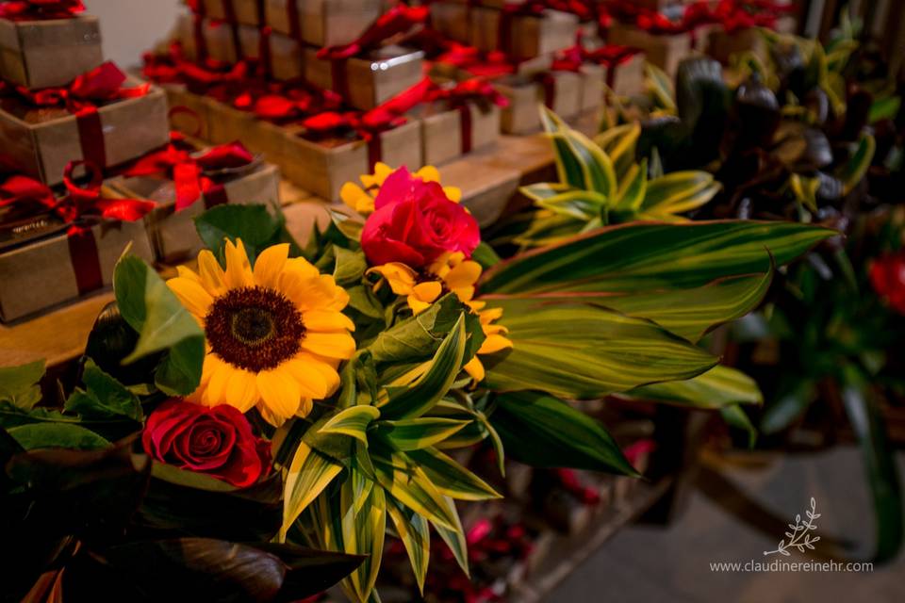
the sunflower center vs the spot at pixel (412, 87) nearer camera - the sunflower center
the yellow flower seen at (267, 331) depth value - 681 millimeters
nearer of the red rose bud seen at (206, 442) and the brown gift box seen at (182, 223) - the red rose bud
